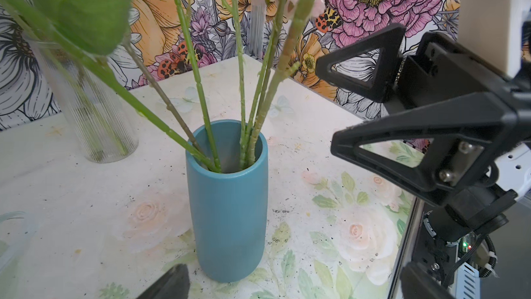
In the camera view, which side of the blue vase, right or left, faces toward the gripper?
right
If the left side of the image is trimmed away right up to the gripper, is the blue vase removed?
yes
